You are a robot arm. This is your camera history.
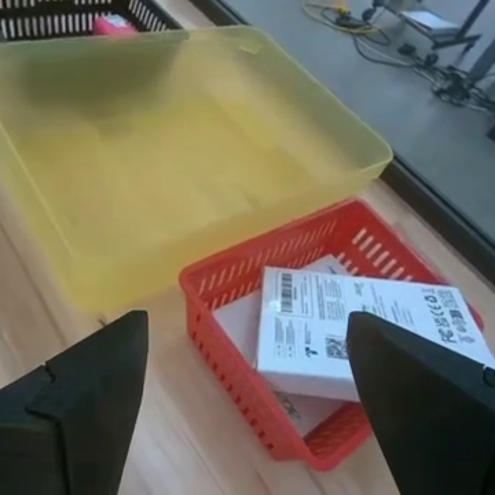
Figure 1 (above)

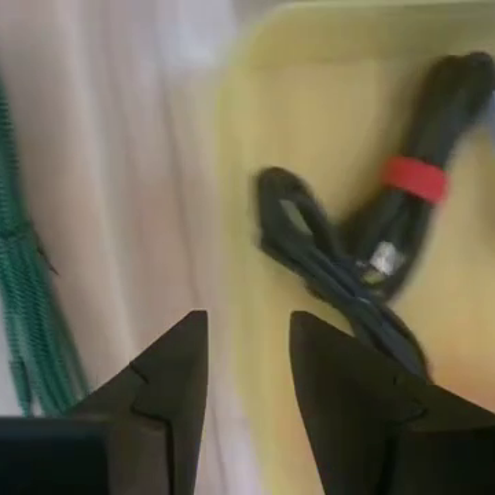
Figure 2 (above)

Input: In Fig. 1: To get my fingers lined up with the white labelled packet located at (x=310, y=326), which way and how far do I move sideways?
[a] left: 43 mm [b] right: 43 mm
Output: [b] right: 43 mm
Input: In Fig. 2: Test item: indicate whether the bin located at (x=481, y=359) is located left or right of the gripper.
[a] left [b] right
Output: [b] right
